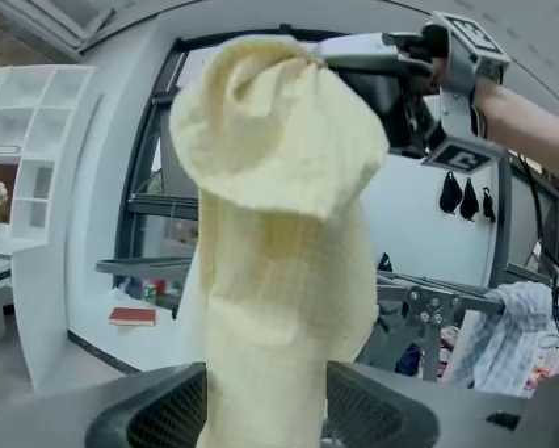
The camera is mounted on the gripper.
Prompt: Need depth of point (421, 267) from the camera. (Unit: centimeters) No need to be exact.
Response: ~105 centimeters

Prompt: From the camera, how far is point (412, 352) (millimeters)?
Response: ~852 millimeters

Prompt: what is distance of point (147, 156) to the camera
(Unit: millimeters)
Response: ~1325 millimeters

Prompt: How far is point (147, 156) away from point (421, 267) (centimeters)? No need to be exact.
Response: ~201 centimeters

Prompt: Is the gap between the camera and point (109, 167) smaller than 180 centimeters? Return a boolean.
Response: True

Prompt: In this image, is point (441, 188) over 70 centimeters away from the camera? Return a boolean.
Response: True

